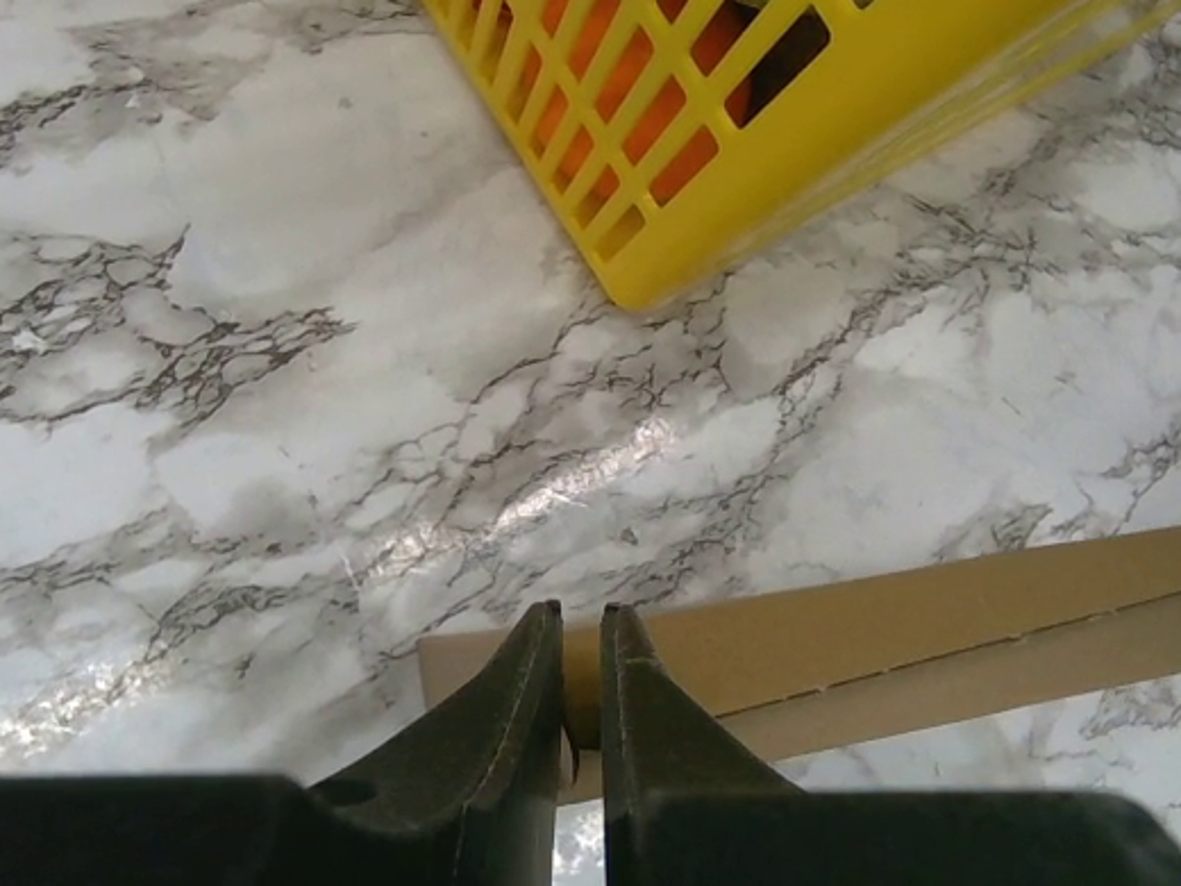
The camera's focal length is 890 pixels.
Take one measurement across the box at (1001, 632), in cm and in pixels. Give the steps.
Actual size: about 3.3 cm
Edges: (989, 558), (1014, 708)
Size in the image = sqrt((1014 - 989)^2 + (708 - 558)^2) = 152 px
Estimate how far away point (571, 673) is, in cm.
14.9
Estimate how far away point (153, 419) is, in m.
0.265
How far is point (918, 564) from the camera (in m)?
0.366
